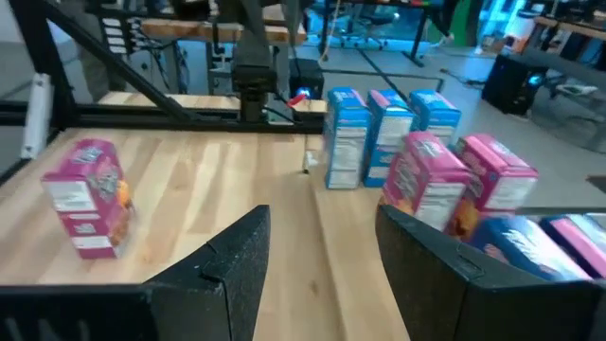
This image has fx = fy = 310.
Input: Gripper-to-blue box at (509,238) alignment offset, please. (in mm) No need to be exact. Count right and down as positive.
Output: +133, +63
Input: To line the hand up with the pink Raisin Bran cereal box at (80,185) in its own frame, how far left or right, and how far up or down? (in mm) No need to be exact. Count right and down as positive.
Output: -230, +67
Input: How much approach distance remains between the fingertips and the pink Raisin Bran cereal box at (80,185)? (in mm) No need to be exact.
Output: 182
